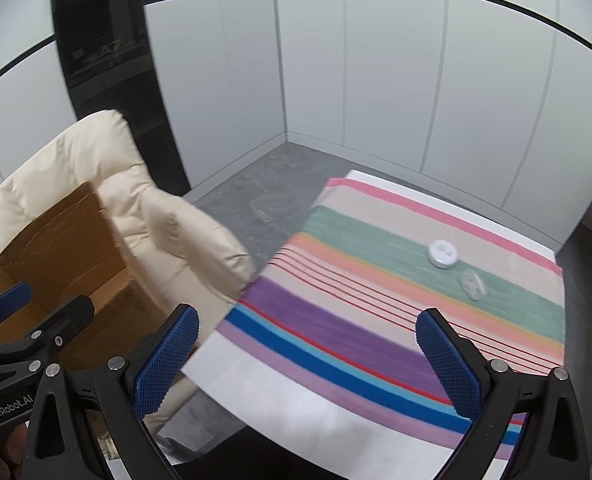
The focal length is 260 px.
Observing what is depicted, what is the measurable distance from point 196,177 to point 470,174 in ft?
4.490

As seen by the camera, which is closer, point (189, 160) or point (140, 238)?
point (140, 238)

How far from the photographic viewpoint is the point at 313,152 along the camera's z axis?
1557 mm

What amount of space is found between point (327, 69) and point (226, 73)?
0.520m

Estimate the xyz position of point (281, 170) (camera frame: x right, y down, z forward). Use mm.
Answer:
(-80, -389, 1441)

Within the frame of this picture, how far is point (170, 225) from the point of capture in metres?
0.444

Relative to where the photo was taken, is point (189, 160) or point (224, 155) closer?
point (189, 160)

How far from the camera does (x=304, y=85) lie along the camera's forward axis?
51.38 inches

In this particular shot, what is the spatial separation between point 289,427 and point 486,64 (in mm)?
1262

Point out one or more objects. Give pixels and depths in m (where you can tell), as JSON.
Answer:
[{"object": "open cardboard box", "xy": [54, 254]}, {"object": "striped cloth", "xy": [389, 287], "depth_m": 0.384}, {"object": "dark panel", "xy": [105, 51]}, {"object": "white round container", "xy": [441, 253], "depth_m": 0.399}, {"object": "cream armchair", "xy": [105, 187], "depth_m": 0.487}, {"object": "white table", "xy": [304, 394], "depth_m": 0.289}]

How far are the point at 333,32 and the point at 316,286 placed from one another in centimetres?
123.7

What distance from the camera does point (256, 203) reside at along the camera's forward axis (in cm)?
126.6

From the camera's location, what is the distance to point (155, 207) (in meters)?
0.464

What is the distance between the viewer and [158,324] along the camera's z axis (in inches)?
10.24

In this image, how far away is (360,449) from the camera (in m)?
0.232

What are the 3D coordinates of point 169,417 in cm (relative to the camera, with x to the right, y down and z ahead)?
(-21.9, 30.4, 33.1)

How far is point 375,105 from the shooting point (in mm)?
1133
